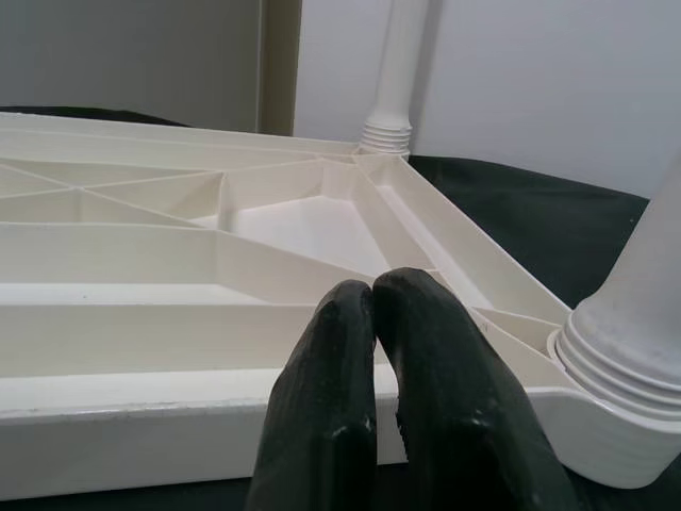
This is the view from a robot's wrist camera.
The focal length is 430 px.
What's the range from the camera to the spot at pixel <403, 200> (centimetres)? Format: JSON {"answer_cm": 36.3}
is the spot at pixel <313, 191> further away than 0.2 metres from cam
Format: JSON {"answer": true}
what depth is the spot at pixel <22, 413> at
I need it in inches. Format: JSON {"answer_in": 4.2}
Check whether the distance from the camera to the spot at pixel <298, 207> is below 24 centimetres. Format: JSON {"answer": false}
